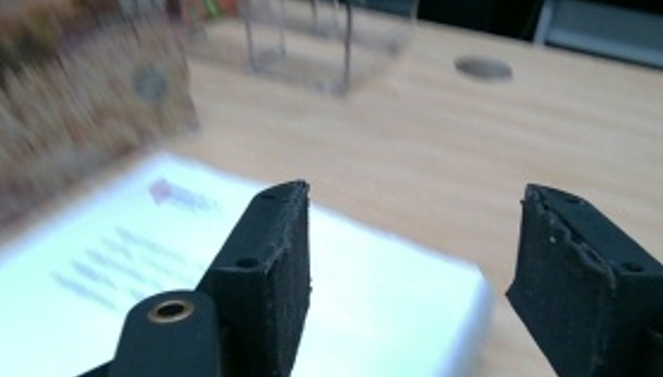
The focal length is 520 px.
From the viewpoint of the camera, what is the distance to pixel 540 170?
0.304 metres

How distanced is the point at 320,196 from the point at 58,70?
0.135 metres

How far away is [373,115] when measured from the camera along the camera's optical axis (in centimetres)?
35.4

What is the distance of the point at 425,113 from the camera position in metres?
0.359

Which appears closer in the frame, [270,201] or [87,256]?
[270,201]

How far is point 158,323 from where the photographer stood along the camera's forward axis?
0.222 feet

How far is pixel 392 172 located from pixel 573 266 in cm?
21.7

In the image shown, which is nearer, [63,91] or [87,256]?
[87,256]

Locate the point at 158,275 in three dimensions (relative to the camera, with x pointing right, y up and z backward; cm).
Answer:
(-5.5, -2.8, -17.0)

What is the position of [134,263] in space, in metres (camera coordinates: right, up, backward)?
(-0.064, -0.025, -0.174)

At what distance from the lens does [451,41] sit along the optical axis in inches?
19.10

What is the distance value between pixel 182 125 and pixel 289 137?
6.6 cm

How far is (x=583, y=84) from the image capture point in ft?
1.355

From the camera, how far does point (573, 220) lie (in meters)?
0.084

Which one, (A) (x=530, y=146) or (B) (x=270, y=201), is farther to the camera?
(A) (x=530, y=146)

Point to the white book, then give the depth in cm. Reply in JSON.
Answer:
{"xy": [103, 280], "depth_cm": 16.8}

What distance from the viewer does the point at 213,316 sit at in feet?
0.228

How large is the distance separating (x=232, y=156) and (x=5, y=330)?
0.170m
